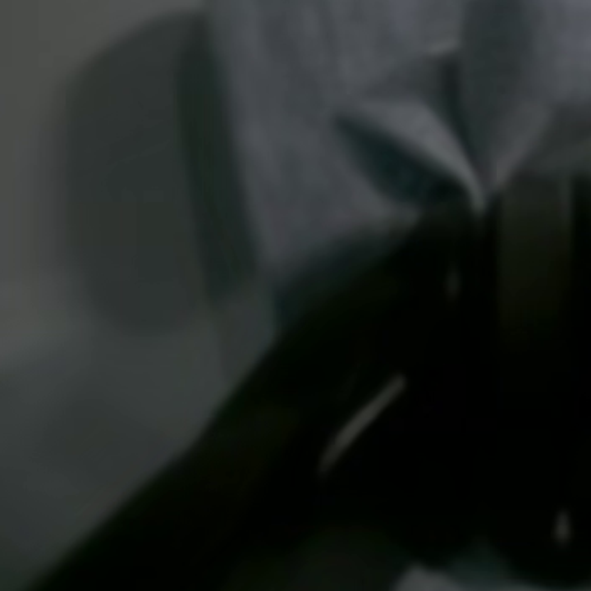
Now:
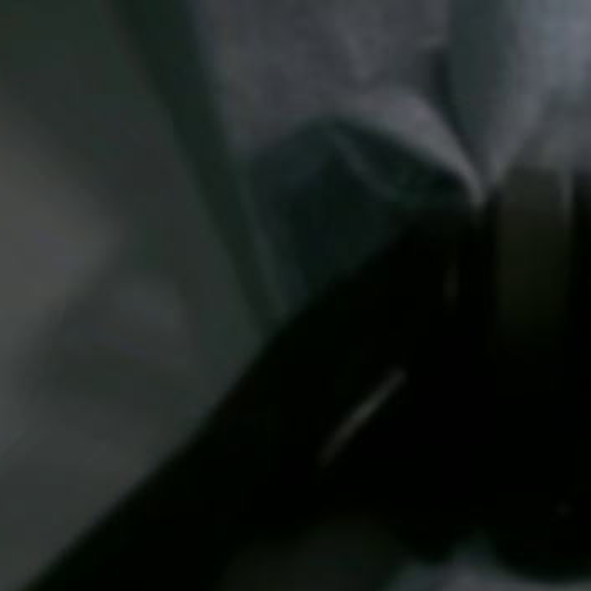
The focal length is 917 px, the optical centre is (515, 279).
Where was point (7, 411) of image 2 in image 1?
out of view
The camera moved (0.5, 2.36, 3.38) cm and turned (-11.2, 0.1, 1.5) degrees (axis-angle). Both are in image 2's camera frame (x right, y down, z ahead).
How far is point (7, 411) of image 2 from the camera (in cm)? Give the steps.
Match in image 1: out of view, so can't triangulate
Depth ~ 13.3 cm
